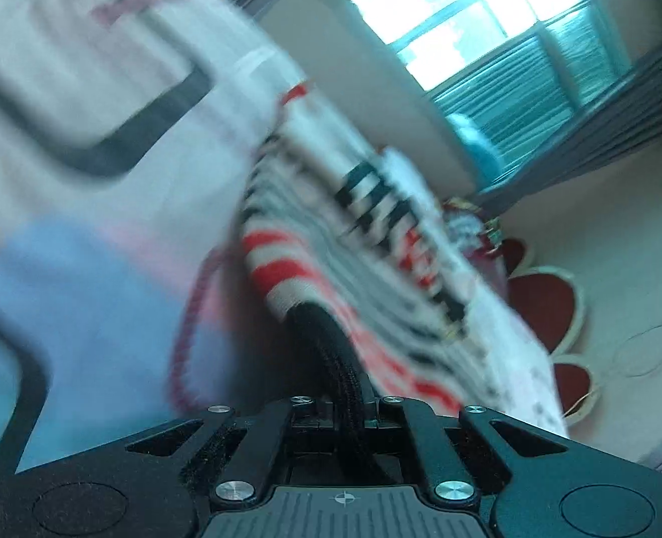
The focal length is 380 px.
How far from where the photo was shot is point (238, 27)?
43.7cm

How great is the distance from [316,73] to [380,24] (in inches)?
19.62

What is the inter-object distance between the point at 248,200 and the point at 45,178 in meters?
0.140

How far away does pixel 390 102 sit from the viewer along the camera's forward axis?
1.999 metres

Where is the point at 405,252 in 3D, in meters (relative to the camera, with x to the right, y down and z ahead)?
(0.093, -0.021, 0.461)

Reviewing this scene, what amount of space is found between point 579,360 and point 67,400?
2.114 m

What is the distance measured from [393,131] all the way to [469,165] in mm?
574

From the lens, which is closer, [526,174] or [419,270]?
[419,270]

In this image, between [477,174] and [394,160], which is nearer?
[394,160]

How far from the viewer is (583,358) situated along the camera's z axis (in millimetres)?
1615

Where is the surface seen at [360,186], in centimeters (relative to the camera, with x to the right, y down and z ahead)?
(3.5, -9.9, 44.0)

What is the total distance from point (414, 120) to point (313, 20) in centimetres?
83.7

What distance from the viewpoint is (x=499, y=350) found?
69.8cm

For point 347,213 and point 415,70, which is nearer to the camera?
point 347,213

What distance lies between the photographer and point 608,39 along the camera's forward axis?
1609 mm

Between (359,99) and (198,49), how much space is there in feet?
6.088

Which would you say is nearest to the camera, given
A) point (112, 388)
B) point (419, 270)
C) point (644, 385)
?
point (112, 388)

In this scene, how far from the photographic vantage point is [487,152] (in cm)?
251.0

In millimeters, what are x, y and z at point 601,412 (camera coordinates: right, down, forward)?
(1350, 699, 1402)

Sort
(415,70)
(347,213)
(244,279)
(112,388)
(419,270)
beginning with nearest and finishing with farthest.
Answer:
(112,388)
(244,279)
(347,213)
(419,270)
(415,70)

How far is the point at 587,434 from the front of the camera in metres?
1.402

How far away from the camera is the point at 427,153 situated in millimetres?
2199

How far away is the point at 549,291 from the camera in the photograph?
1976mm
